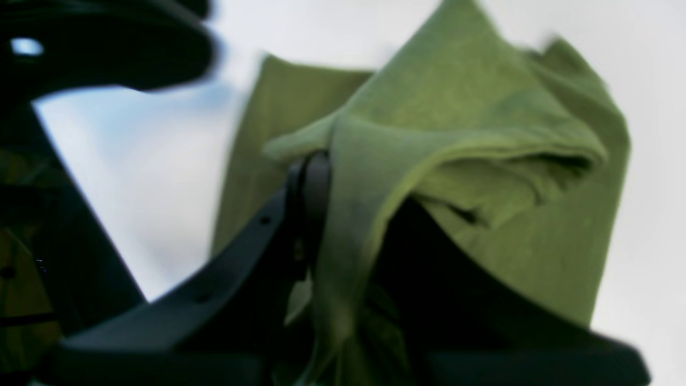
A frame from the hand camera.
How far from the camera would you say the spot at pixel (684,276) is (mm)? Tell me briefly.
157 mm from the camera.
How far from the camera would you say the spot at pixel (325,19) is (mm)? Tell me briefly.
230 mm from the camera.
How far from the camera would you say the spot at pixel (618,310) is (mm)? Tell me briefly.
164 mm from the camera.
How far from the camera would you say the spot at pixel (247,241) is (mm)? Tell me briefly.
76 mm from the camera.
How far from the camera would you say the spot at pixel (120,229) is (mm)? Tell me briefly.
237 mm from the camera.
How far from the camera would you say the spot at pixel (224,97) is (mm)? Tell me briefly.
239 mm from the camera.
Has the spot at pixel (659,235) got more than 90 mm of space between it and the camera?
Yes
